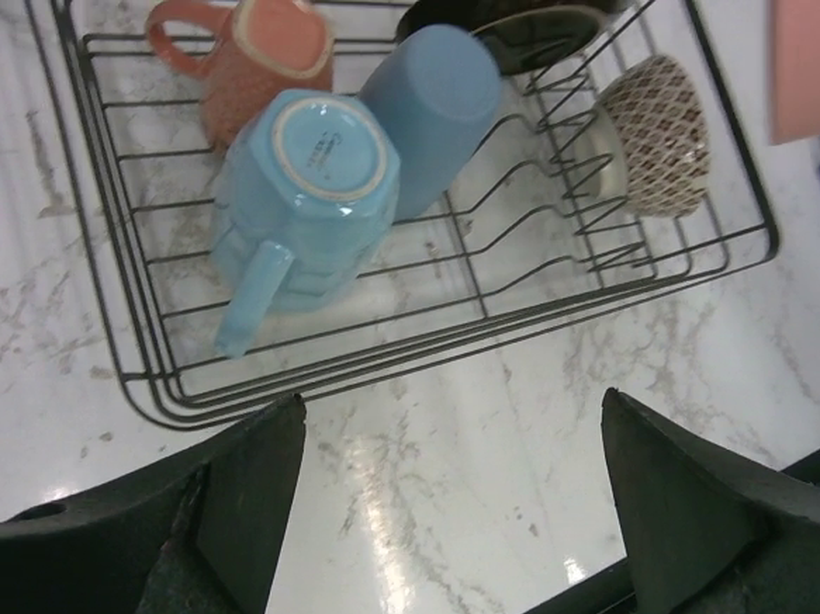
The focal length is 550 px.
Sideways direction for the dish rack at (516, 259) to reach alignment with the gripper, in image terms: left.
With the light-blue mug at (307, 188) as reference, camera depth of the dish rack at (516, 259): farther.
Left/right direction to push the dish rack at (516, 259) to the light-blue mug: left.
